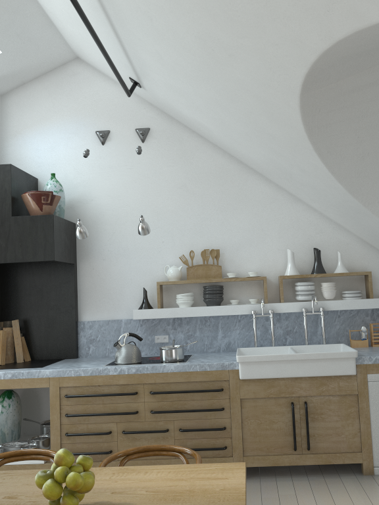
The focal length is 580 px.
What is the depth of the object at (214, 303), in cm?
582.4
